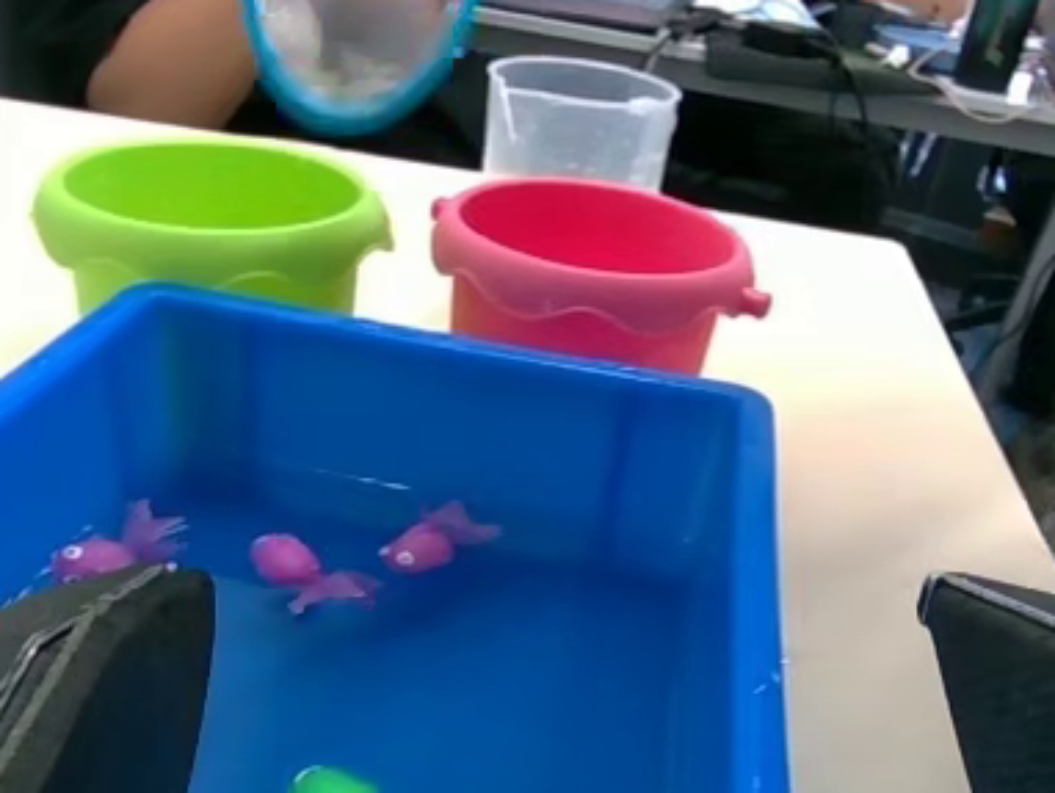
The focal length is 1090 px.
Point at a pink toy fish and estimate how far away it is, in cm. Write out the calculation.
Location: (426, 545)
Endpoints: (387, 562), (471, 520)
Size in pixels = sqrt((471 - 387)**2 + (562 - 520)**2) = 94 px
Physical size ~ 2.9 cm
Distance = focal length * physical size / size in pixels = 1090 * 2.9 / 94 = 33.6 cm
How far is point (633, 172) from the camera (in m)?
0.523
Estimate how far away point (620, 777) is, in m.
0.265
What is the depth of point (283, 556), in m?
0.320
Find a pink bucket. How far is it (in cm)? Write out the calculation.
Location: (592, 280)
Endpoints: (431, 243), (769, 298)
Size in pixels = sqrt((769 - 431)**2 + (298 - 243)**2) = 342 px
Physical size ~ 11.7 cm
Distance = focal length * physical size / size in pixels = 1090 * 11.7 / 342 = 37.3 cm
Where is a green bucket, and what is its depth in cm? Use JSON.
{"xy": [128, 192], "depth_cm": 39.8}
